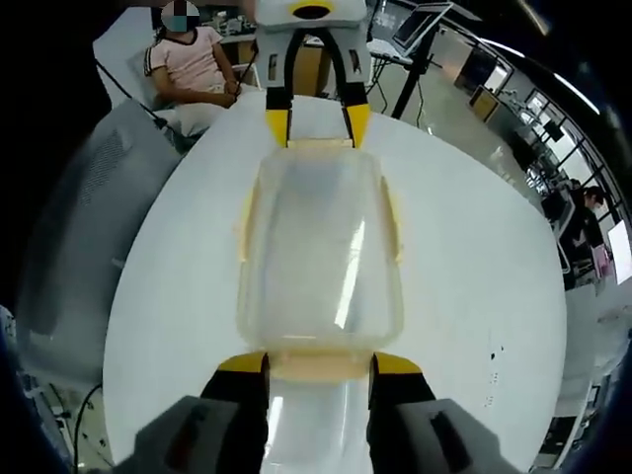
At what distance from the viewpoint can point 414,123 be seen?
1.838 meters

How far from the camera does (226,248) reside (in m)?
0.236

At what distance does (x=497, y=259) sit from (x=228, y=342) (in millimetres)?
468

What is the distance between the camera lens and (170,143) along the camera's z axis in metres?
0.254

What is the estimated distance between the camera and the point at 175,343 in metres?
0.184

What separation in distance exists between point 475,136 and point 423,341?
139.96 inches

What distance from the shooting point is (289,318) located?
15.2 centimetres

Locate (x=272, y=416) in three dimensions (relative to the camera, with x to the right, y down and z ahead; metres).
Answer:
(-0.050, 0.177, 0.172)

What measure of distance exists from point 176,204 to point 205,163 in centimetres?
8.7

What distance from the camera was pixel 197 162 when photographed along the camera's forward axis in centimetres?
28.2

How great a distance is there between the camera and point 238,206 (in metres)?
0.259

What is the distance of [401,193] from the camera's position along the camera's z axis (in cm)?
30.9

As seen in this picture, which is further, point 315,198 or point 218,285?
point 218,285

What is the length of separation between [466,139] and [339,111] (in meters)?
2.852

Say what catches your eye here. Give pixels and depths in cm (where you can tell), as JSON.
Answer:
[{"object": "container", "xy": [317, 248], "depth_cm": 17.1}, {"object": "seated person", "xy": [192, 64]}, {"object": "end latch", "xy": [317, 367]}]

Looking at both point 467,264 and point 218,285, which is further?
point 467,264

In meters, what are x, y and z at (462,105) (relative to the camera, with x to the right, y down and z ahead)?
(3.041, -3.125, 2.711)

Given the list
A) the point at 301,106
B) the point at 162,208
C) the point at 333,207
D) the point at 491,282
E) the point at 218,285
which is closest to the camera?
the point at 333,207
